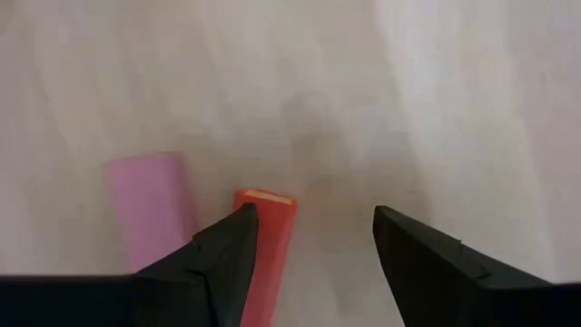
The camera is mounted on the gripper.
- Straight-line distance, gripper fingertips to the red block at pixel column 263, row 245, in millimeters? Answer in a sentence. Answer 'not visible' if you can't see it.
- Distance is 23 mm.
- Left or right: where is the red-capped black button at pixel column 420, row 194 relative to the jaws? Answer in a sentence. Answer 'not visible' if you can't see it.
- not visible
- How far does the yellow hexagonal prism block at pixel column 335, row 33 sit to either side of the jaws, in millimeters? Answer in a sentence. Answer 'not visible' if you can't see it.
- not visible
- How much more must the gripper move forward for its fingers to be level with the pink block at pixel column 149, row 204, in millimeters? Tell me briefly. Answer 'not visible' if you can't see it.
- Something like 7 mm.
